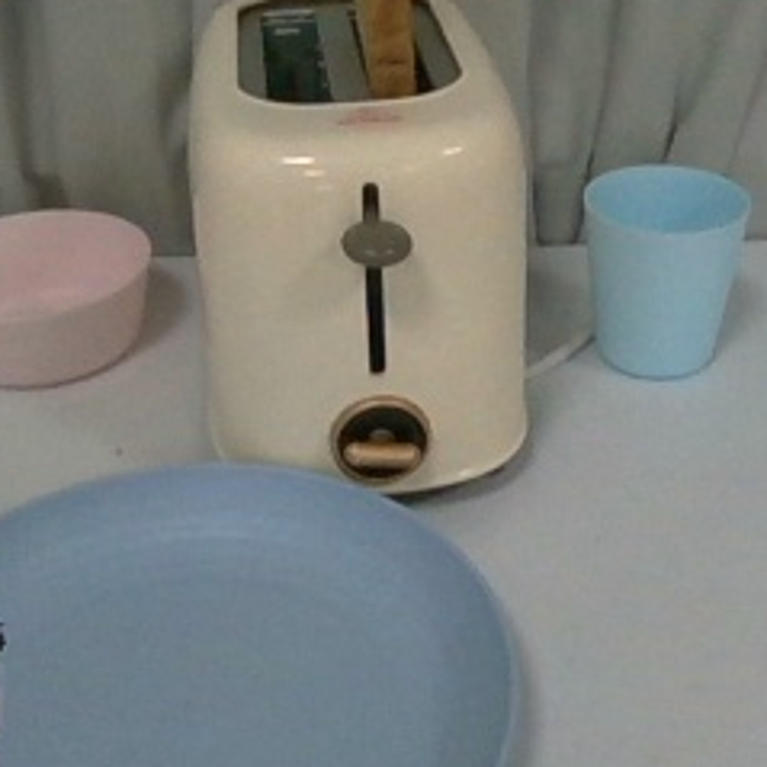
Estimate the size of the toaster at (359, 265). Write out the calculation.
True size ≈ 17.7 cm
Endpoints: (359, 56), (359, 482)
Apparent size = 482 - 56 = 426 px
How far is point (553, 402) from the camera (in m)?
0.597
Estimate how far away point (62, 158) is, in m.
0.678
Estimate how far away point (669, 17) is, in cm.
63.8
